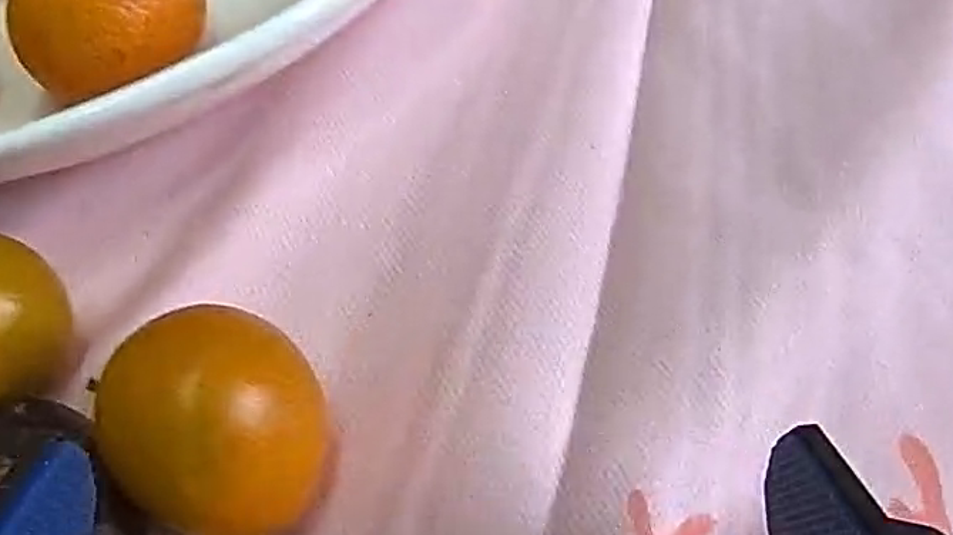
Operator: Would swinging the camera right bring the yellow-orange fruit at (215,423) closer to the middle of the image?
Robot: No
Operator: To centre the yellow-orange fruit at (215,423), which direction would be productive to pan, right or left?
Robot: Left
